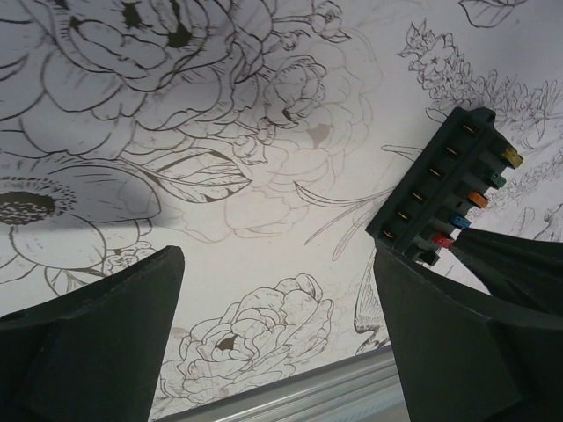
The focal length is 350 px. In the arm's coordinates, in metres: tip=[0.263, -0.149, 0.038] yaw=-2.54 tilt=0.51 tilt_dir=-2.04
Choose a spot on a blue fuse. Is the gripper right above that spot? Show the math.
Blue fuse: at (462, 223)
Spot straight below the gripper: (239, 210)
Offset right in the image ≈ 0.128 m
Offset up in the image ≈ -0.027 m
Image right, in the arm's axes = (cos(yaw), sin(yaw)) = (cos(-2.54), sin(-2.54)) = (-0.824, -0.566)
Image up, in the arm's axes = (-sin(yaw), cos(yaw)) = (0.566, -0.824)
Move = offset right × image right + offset up × image up = 0.128 × (-0.824, -0.566) + (-0.027) × (0.566, -0.824) = (-0.121, -0.050) m
Target = tip + move = (0.263, -0.149) + (-0.121, -0.050) = (0.142, -0.199) m
Distance to move = √((-0.121)² + (-0.050)²) = 0.131 m
Lined up (within 0.02 m)? 0.131 ≥ 0.02, so no
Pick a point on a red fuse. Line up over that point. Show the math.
Red fuse: at (441, 239)
Spot straight below the gripper: (239, 210)
Offset right in the image ≈ 0.116 m
Offset up in the image ≈ -0.037 m
Image right, in the arm's axes = (cos(yaw), sin(yaw)) = (cos(-2.54), sin(-2.54)) = (-0.824, -0.566)
Image up, in the arm's axes = (-sin(yaw), cos(yaw)) = (0.566, -0.824)
Move = offset right × image right + offset up × image up = 0.116 × (-0.824, -0.566) + (-0.037) × (0.566, -0.824) = (-0.117, -0.035) m
Target = tip + move = (0.263, -0.149) + (-0.117, -0.035) = (0.146, -0.184) m
Distance to move = √((-0.117)² + (-0.035)²) = 0.122 m
Already lined up (within 0.02 m)? 0.122 ≥ 0.02, so no
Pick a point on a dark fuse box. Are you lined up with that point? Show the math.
Dark fuse box: at (462, 163)
Spot straight below the gripper: (239, 210)
Offset right in the image ≈ 0.130 m
Offset up in the image ≈ 0.008 m
Image right, in the arm's axes = (cos(yaw), sin(yaw)) = (cos(-2.54), sin(-2.54)) = (-0.824, -0.566)
Image up, in the arm's axes = (-sin(yaw), cos(yaw)) = (0.566, -0.824)
Move = offset right × image right + offset up × image up = 0.130 × (-0.824, -0.566) + 0.008 × (0.566, -0.824) = (-0.103, -0.080) m
Target = tip + move = (0.263, -0.149) + (-0.103, -0.080) = (0.160, -0.229) m
Distance to move = √((-0.103)² + (-0.080)²) = 0.130 m
Lined up (within 0.02 m)? 0.130 ≥ 0.02, so no
